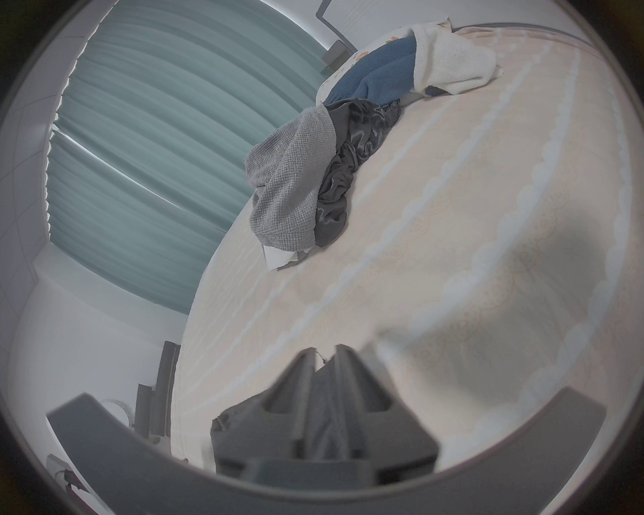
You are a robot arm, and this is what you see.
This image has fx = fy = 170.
closest to lens, the spot at pixel 227,371 or the spot at pixel 273,176 = spot at pixel 273,176
real distance the spot at pixel 367,242 to the spot at pixel 400,235 (m) = 0.034
depth reading for the spot at pixel 225,228 (m) = 1.496
